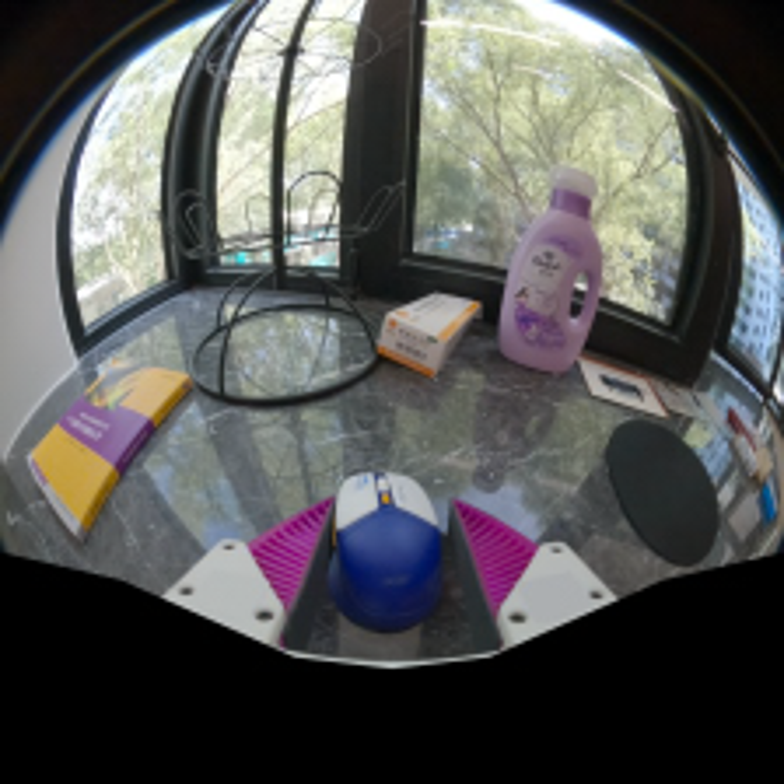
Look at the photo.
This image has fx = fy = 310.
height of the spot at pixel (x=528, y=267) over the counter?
13 cm
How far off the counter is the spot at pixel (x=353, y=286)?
3 cm
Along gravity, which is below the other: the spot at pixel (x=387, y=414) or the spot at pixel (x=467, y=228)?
the spot at pixel (x=387, y=414)
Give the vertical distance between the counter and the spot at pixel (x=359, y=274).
5 cm
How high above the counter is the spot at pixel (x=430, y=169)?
25 cm
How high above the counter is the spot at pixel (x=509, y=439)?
0 cm
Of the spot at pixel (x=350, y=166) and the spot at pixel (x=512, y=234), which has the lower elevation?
the spot at pixel (x=512, y=234)
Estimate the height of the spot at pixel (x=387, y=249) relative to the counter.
10 cm
